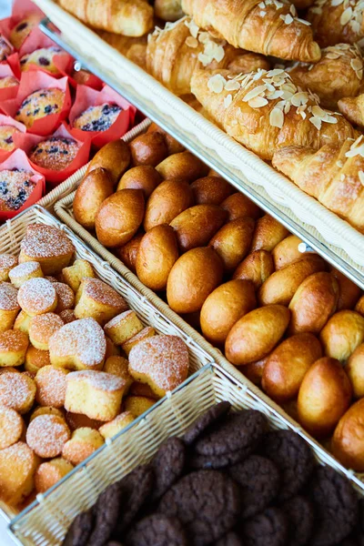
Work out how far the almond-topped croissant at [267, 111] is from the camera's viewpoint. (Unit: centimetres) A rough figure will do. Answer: 74
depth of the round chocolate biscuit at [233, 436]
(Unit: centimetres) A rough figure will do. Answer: 64
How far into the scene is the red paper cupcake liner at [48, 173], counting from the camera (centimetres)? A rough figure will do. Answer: 91
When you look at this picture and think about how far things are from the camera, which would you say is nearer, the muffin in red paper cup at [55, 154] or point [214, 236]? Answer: point [214, 236]
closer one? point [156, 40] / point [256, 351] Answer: point [256, 351]
